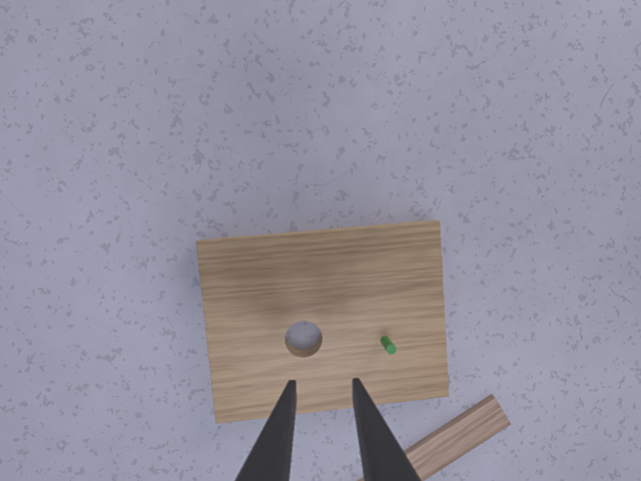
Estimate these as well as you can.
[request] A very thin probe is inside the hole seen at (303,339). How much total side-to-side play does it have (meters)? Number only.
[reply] 0.019
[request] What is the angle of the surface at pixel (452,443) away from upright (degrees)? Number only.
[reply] 90
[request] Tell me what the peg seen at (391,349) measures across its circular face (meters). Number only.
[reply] 0.005
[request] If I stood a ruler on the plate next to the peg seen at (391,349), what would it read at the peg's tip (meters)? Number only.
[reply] 0.012
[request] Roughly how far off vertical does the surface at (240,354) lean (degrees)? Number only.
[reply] 90
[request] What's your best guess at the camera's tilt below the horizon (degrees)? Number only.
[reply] 84
